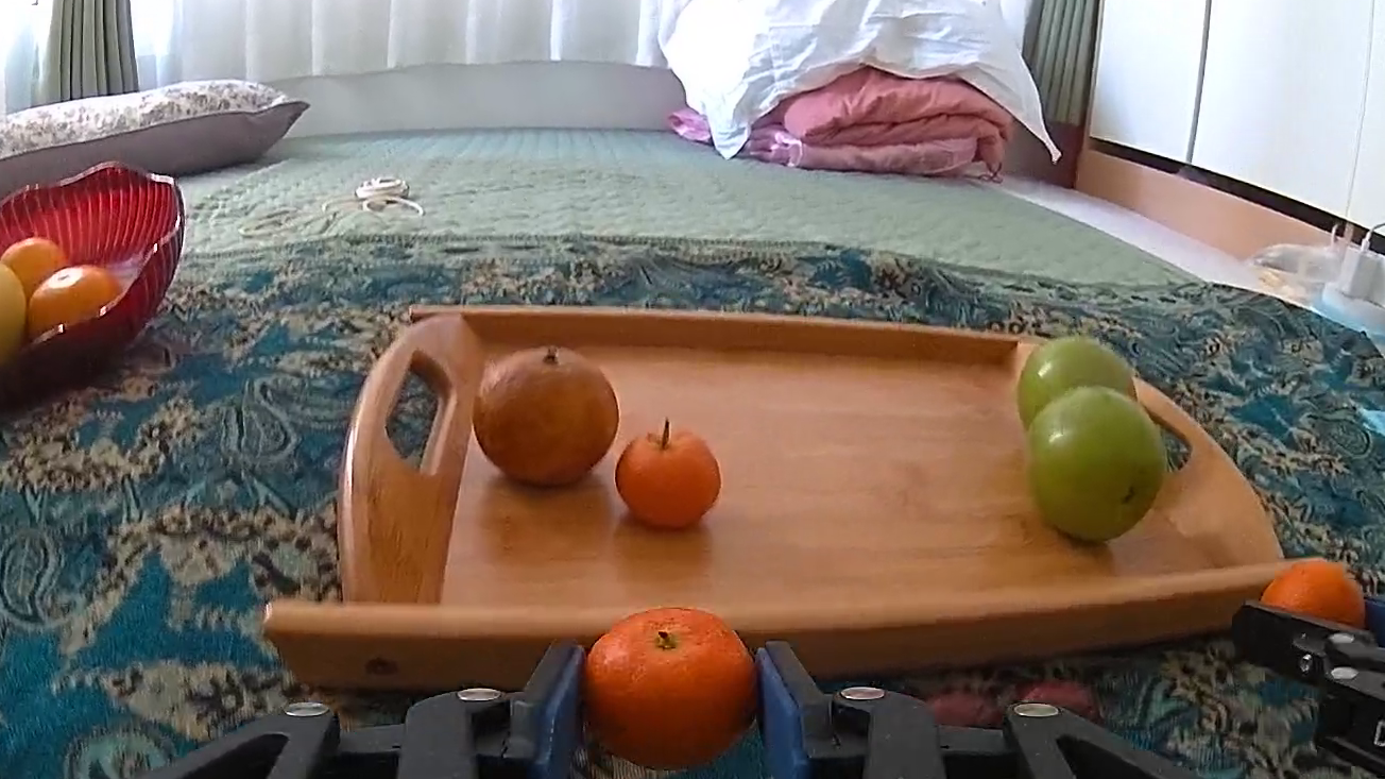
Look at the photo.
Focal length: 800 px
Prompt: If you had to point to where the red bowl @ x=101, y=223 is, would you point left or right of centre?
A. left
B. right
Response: A.

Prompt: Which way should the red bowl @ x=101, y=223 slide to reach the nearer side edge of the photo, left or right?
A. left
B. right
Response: A.

